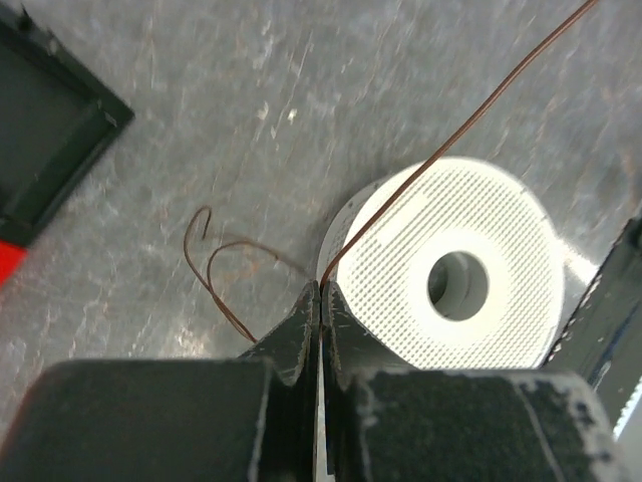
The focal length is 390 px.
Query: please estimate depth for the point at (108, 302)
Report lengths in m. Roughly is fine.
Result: 0.30
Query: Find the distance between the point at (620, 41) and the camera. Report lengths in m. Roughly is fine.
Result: 0.43
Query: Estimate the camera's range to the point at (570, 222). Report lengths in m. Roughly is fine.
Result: 0.41
